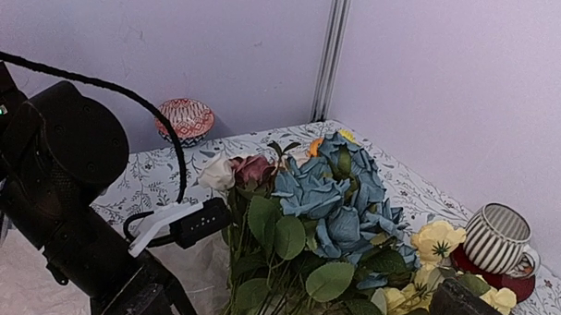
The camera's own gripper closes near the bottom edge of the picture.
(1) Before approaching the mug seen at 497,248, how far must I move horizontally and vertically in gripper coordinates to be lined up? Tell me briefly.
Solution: Move the gripper 26 centimetres right and 18 centimetres down.
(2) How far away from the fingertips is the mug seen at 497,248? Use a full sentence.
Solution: The mug seen at 497,248 lies roughly 37 centimetres from the fingertips.
